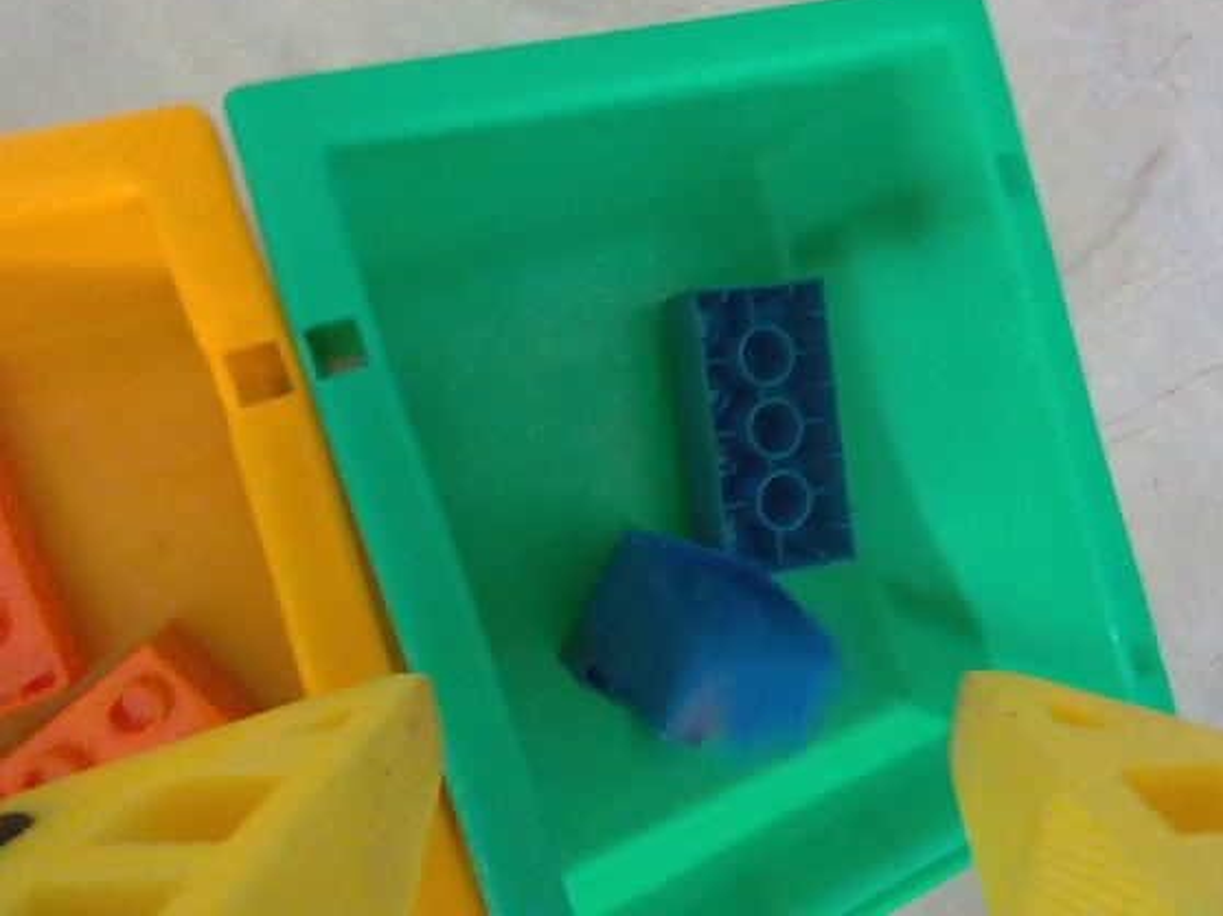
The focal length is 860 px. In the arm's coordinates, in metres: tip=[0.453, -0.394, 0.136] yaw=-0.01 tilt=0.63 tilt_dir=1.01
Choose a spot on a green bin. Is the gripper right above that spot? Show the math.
Green bin: at (592, 49)
Where the gripper would land: (524, 585)
Error right in the picture: about -0.005 m, after correcting for the viewing angle (in raw pixels, the point is right of the landing spot)
Error up in the picture: about 0.086 m
Picture right, in the arm's axes = (cos(yaw), sin(yaw)) = (cos(-0.01), sin(-0.01)) = (1.000, -0.010)
Picture up, in the arm's axes = (-sin(yaw), cos(yaw)) = (0.010, 1.000)
Move = error right * picture right + error up * picture up = -0.005 * (1.000, -0.010) + 0.086 * (0.010, 1.000) = (-0.004, 0.086) m
Target = tip + move = (0.453, -0.394) + (-0.004, 0.086) = (0.449, -0.308) m
Length of the move = sqrt((-0.004)^2 + 0.086^2) = 0.086 m
Lined up (within 0.02 m)? 0.086 >= 0.02, so no
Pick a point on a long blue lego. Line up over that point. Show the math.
Long blue lego: at (763, 417)
Where the gripper would land: (524, 585)
Error right in the picture: about 0.049 m
Error up in the picture: about 0.036 m
Picture right, in the arm's axes = (cos(yaw), sin(yaw)) = (cos(-0.01), sin(-0.01)) = (1.000, -0.010)
Picture up, in the arm's axes = (-sin(yaw), cos(yaw)) = (0.010, 1.000)
Move = error right * picture right + error up * picture up = 0.049 * (1.000, -0.010) + 0.036 * (0.010, 1.000) = (0.049, 0.036) m
Target = tip + move = (0.453, -0.394) + (0.049, 0.036) = (0.502, -0.358) m
Length of the move = sqrt(0.049^2 + 0.036^2) = 0.061 m
Lined up before the move (within 0.02 m)? 0.061 >= 0.02, so no
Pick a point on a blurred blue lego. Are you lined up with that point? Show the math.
Blurred blue lego: at (702, 643)
Where the gripper would land: (524, 585)
Error right in the picture: about 0.026 m
Error up in the picture: about -0.007 m
Picture right, in the arm's axes = (cos(yaw), sin(yaw)) = (cos(-0.01), sin(-0.01)) = (1.000, -0.010)
Picture up, in the arm's axes = (-sin(yaw), cos(yaw)) = (0.010, 1.000)
Move = error right * picture right + error up * picture up = 0.026 * (1.000, -0.010) + (-0.007) * (0.010, 1.000) = (0.026, -0.007) m
Target = tip + move = (0.453, -0.394) + (0.026, -0.007) = (0.479, -0.401) m
Length of the move = sqrt(0.026^2 + (-0.007)^2) = 0.027 m
Lined up (within 0.02 m)? 0.027 >= 0.02, so no
